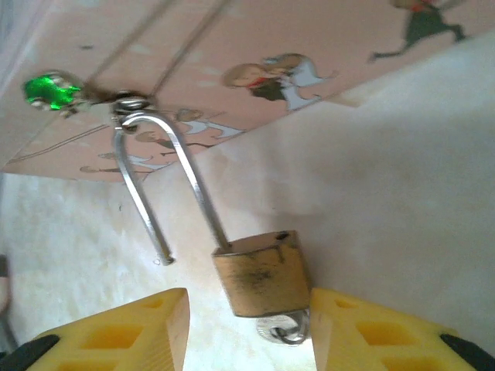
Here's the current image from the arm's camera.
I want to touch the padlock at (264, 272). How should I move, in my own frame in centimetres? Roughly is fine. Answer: 0cm to the right, then 0cm up, then 1cm forward.
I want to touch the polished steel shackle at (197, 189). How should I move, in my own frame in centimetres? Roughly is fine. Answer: 2cm to the left, then 3cm up, then 2cm forward.
